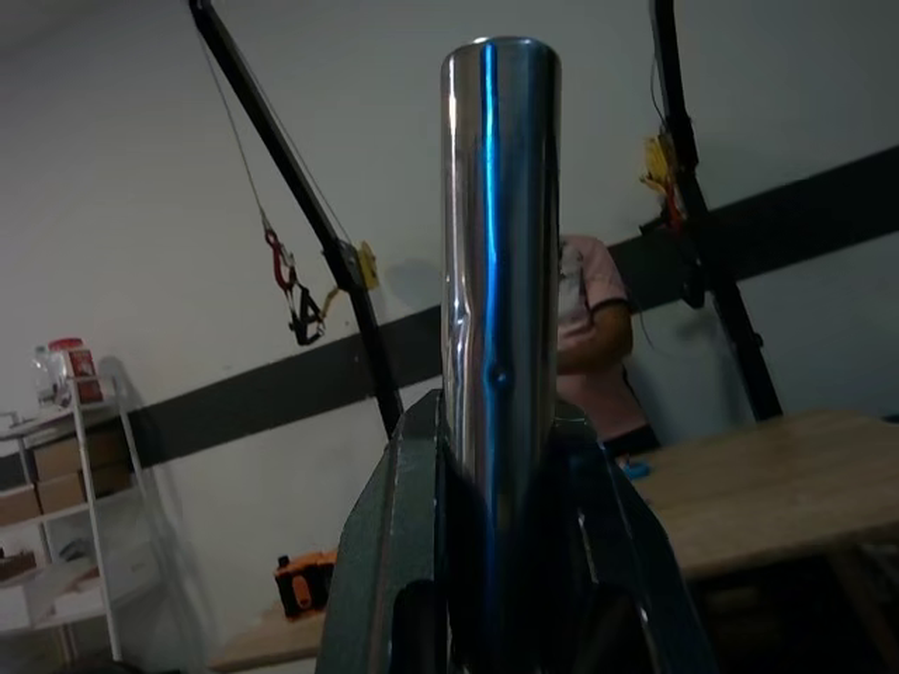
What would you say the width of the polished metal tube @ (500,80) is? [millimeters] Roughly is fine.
Approx. 16 mm.
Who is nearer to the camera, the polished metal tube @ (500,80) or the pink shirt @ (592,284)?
The polished metal tube.
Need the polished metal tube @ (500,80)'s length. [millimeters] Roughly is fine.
Approx. 81 mm.
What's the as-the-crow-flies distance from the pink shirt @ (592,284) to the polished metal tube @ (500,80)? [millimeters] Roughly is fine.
Approx. 1148 mm.
